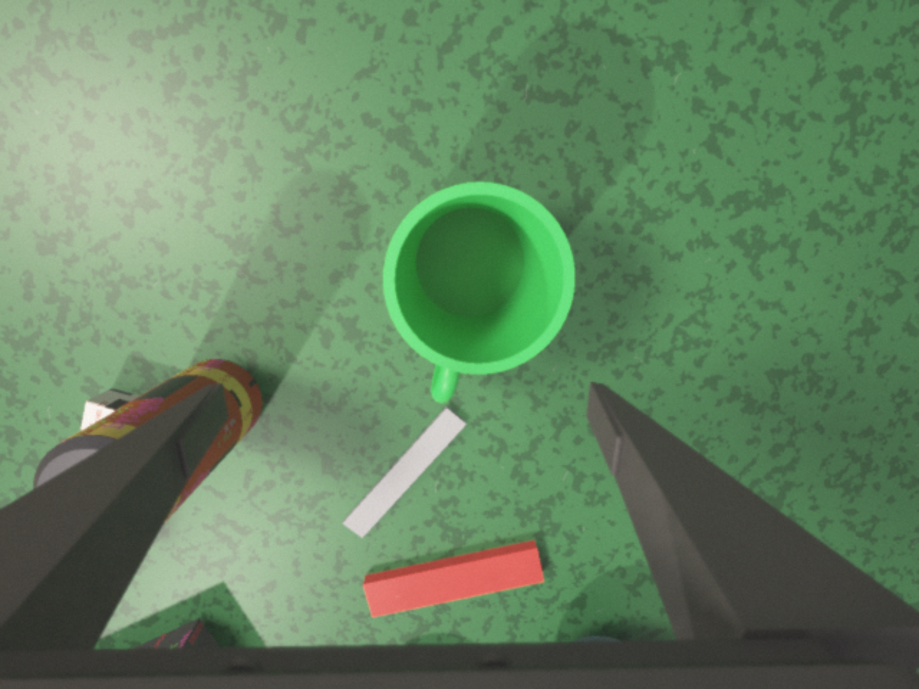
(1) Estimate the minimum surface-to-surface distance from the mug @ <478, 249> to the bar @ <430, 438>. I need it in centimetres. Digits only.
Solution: 3.9
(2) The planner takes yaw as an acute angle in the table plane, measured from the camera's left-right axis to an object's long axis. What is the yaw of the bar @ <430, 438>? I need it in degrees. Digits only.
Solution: 49
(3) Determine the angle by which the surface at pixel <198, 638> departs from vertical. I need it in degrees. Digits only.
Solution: 0
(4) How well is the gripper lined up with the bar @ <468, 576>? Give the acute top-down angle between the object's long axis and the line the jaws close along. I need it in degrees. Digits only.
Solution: 13
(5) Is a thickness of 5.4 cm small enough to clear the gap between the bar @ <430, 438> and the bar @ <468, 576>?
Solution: Nope
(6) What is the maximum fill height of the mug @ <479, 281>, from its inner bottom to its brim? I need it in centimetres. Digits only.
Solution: 9.9
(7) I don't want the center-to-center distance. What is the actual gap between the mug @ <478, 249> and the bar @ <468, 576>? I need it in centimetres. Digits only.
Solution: 13.5
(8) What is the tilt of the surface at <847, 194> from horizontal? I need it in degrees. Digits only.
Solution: 0
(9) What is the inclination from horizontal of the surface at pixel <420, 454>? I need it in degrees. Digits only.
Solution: 1
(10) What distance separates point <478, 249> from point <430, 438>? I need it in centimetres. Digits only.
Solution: 12.3
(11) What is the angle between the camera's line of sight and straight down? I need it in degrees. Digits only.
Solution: 13
